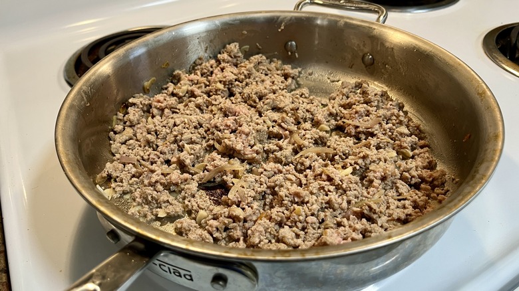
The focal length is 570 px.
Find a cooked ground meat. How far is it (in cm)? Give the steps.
Location: (270, 157)
Opposite edges: (110, 141), (448, 176)
Span in the image = √((448 − 110)² + (176 − 141)²) = 340 px
Real span ≈ 24.6 cm
Distance = focal length × real span ÷ span in the image = 570 × 24.6 ÷ 340 = 41.2 cm
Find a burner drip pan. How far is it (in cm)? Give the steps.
Location: (101, 52)
Opposite edges: (64, 73), (164, 26)
Span in the image = √((164 − 64)² + (73 − 26)²) = 110 px
Real span ≈ 9.7 cm
Distance = focal length × real span ÷ span in the image = 570 × 9.7 ÷ 110 = 50.3 cm
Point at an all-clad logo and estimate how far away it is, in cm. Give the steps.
Location: (173, 270)
Opposite edges: (153, 262), (192, 278)
Span in the image = √((192 − 153)² + (278 − 262)²) = 42 px
Real span ≈ 2.3 cm
Distance = focal length × real span ÷ span in the image = 570 × 2.3 ÷ 42 = 31.2 cm
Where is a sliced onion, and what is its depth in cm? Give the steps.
Location: (220, 170)
Opposite edges: (201, 180), (240, 165)
Span in the image = √((240 − 201)² + (180 − 165)²) = 42 px
Real span ≈ 2.9 cm
Distance = focal length × real span ÷ span in the image = 570 × 2.9 ÷ 42 = 39.4 cm
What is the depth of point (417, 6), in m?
0.574
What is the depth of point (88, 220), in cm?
36.8
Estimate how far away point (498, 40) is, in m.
0.530
